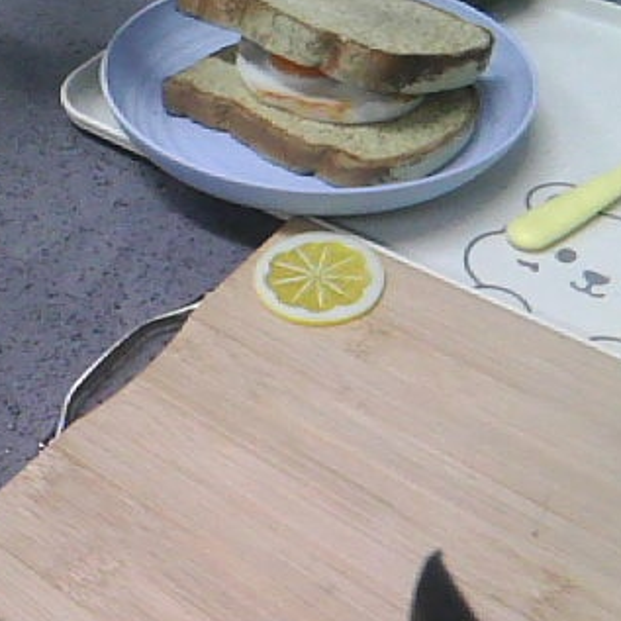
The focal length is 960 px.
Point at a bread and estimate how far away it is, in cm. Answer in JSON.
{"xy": [347, 155], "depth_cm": 46.2}
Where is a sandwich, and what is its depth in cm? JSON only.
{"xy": [347, 77], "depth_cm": 45.2}
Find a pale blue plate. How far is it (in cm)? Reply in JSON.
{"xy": [161, 42], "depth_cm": 55.0}
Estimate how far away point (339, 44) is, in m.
0.449
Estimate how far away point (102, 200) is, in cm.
50.4
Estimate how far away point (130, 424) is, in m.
0.388
